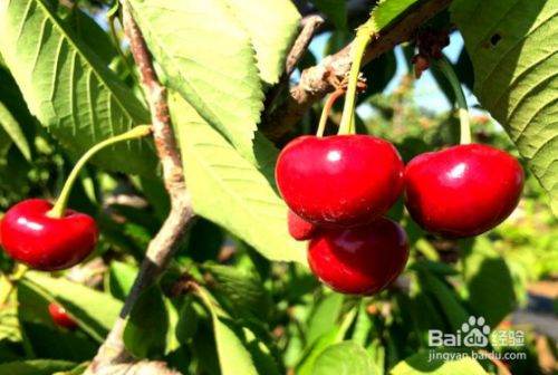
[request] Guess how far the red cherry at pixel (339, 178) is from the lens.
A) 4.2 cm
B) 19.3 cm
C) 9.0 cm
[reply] B)
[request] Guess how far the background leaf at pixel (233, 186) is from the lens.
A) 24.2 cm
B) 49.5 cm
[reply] A)
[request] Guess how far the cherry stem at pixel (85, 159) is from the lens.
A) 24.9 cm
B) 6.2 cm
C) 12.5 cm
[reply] A)
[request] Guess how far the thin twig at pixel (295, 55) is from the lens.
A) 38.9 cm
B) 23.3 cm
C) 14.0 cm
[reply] B)
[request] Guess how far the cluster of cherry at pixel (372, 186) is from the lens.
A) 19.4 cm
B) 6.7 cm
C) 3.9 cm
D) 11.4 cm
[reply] A)
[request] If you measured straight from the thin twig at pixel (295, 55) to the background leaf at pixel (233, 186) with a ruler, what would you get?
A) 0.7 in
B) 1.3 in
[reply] B)
